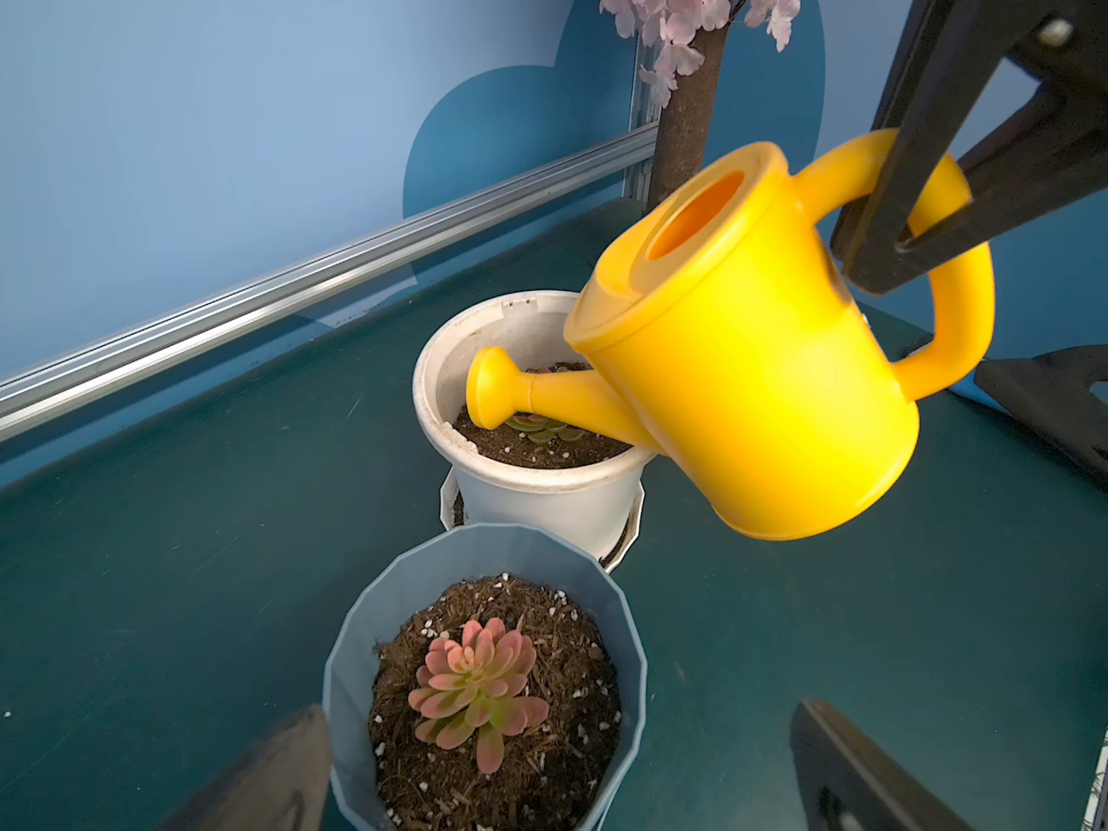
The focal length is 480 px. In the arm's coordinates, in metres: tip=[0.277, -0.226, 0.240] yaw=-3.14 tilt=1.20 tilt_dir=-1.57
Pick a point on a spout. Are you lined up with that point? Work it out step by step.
Spout: pixel (573, 397)
Going straight down, the gripper lands at: (557, 804)
Gap right in the image ≈ 0.006 m
Gap up in the image ≈ 0.142 m
Image right, in the arm's axes = (cos(yaw), sin(yaw)) = (cos(-3.14), sin(-3.14)) = (-1.000, -0.002)
Image up, in the arm's axes = (-sin(yaw), cos(yaw)) = (0.002, -1.000)
Move = gap right · image right + gap up · image up = 0.006 · (-1.000, -0.002) + 0.142 · (0.002, -1.000) = (-0.006, -0.142) m
Goal = tip + move = (0.277, -0.226) + (-0.006, -0.142) = (0.271, -0.368) m
Distance to move = √((-0.006)² + (-0.142)²) = 0.142 m
Lined up (within 0.02 m)? 0.142 ≥ 0.02, so no
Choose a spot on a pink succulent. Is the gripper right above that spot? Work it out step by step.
Pink succulent: pixel (473, 673)
Going straight down, the gripper lands at: (557, 804)
Gap right in the image ≈ -0.039 m
Gap up in the image ≈ 0.045 m
Image right, in the arm's axes = (cos(yaw), sin(yaw)) = (cos(-3.14), sin(-3.14)) = (-1.000, -0.002)
Image up, in the arm's axes = (-sin(yaw), cos(yaw)) = (0.002, -1.000)
Move = gap right · image right + gap up · image up = -0.039 · (-1.000, -0.002) + 0.045 · (0.002, -1.000) = (0.039, -0.045) m
Goal = tip + move = (0.277, -0.226) + (0.039, -0.045) = (0.316, -0.271) m
Distance to move = √(0.039² + (-0.045)²) = 0.060 m
Lined up (within 0.02 m)? 0.060 ≥ 0.02, so no
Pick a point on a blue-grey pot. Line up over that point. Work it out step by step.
Blue-grey pot: pixel (483, 548)
Going straight down, the gripper lands at: (557, 804)
Gap right in the image ≈ -0.041 m
Gap up in the image ≈ 0.102 m
Image right, in the arm's axes = (cos(yaw), sin(yaw)) = (cos(-3.14), sin(-3.14)) = (-1.000, -0.002)
Image up, in the arm's axes = (-sin(yaw), cos(yaw)) = (0.002, -1.000)
Move = gap right · image right + gap up · image up = -0.041 · (-1.000, -0.002) + 0.102 · (0.002, -1.000) = (0.041, -0.102) m
Goal = tip + move = (0.277, -0.226) + (0.041, -0.102) = (0.318, -0.328) m
Distance to move = √(0.041² + (-0.102)²) = 0.110 m
Lined up before the move (within 0.02 m)? 0.110 ≥ 0.02, so no
